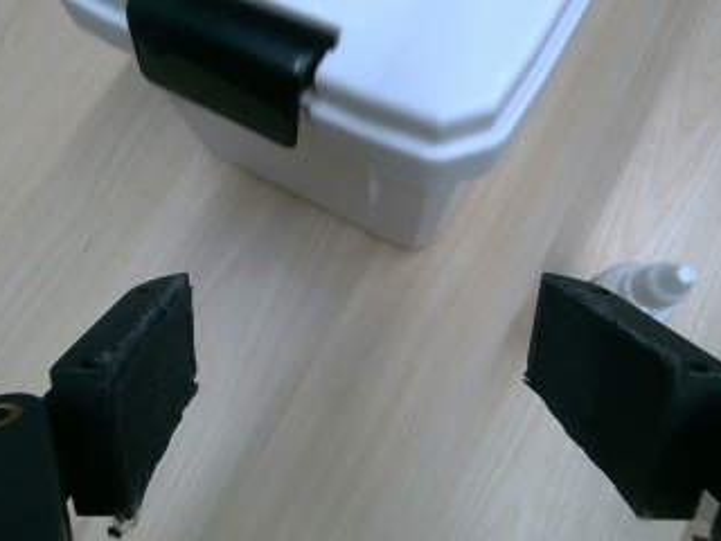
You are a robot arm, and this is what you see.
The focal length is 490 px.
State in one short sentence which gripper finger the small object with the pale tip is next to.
It is next to the right gripper finger, partly hidden behind it.
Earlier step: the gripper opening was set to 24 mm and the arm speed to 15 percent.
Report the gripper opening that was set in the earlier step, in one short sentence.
The gripper opening was set to 24 mm.
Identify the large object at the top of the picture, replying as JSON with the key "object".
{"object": "white lidded box with a black latch"}
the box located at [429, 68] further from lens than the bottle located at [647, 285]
no
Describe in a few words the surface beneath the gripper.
Light wood-grain surface
